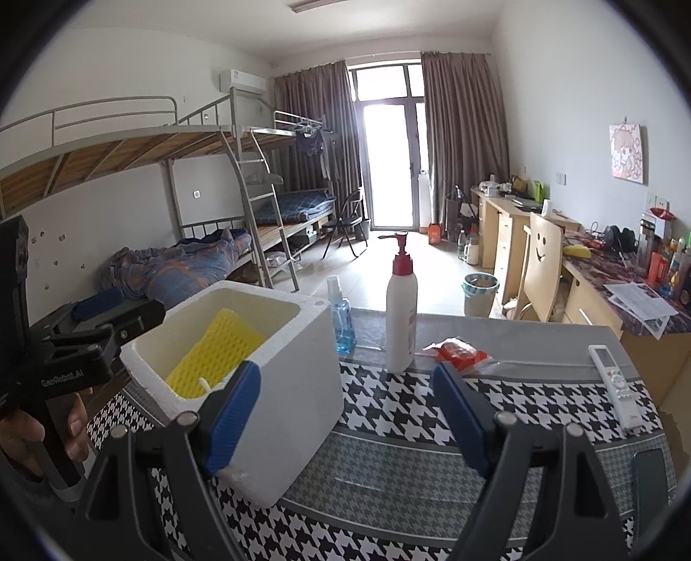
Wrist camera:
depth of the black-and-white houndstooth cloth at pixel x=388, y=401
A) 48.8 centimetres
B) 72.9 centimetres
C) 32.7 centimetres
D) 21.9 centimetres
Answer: C
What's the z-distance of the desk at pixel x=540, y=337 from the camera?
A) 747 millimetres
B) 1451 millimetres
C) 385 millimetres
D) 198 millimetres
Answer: C
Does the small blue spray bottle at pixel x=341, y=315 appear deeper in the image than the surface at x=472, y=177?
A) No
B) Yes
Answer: A
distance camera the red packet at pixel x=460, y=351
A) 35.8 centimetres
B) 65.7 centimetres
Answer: A
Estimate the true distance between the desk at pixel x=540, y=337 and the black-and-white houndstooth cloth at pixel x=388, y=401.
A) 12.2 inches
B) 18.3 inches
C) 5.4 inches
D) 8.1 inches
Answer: A
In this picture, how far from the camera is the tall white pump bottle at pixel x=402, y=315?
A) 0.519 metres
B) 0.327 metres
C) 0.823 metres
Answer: B
